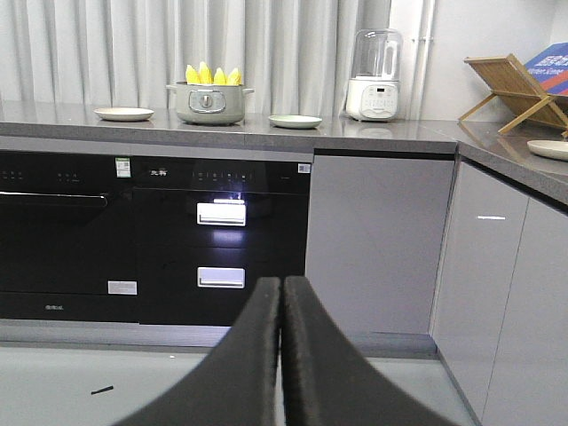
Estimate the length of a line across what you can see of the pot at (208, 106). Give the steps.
Actual size: about 12.8 cm
Edges: (207, 123), (210, 84)
Size in pixels = sqrt((210 - 207)^2 + (123 - 84)^2) = 39 px
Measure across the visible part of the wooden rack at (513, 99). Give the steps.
Actual size: about 23.8 cm
Edges: (512, 127), (515, 57)
Size in pixels = sqrt((515 - 512)^2 + (127 - 57)^2) = 70 px
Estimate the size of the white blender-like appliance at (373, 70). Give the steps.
Actual size: about 36.6 cm
Edges: (371, 120), (376, 29)
Size in pixels = sqrt((376 - 371)^2 + (120 - 29)^2) = 91 px
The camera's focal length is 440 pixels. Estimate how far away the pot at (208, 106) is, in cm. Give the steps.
Distance from the camera = focal length * actual size / size in pixels = 440 * 12.8 / 39 = 144.4 cm
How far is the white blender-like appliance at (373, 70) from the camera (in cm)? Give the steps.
Distance from the camera = focal length * actual size / size in pixels = 440 * 36.6 / 91 = 177.0 cm
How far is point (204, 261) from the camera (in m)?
1.547
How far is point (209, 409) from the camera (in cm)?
6.1
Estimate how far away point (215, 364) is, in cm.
7.6
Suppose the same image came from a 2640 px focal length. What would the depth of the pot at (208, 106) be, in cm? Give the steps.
Distance from the camera = focal length * actual size / size in pixels = 2640 * 12.8 / 39 = 866.5 cm
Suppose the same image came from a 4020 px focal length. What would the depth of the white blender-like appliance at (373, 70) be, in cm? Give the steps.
Distance from the camera = focal length * actual size / size in pixels = 4020 * 36.6 / 91 = 1616.8 cm
